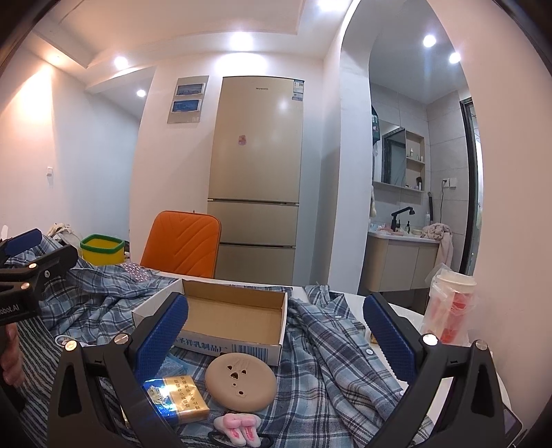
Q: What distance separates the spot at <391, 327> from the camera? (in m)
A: 0.075 metres
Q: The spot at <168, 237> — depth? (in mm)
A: 691 millimetres
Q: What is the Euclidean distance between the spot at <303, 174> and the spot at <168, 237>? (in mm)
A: 1263 millimetres
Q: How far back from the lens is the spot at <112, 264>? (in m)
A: 0.446 metres
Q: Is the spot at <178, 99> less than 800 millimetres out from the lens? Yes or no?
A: no
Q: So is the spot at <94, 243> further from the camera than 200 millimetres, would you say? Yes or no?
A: yes
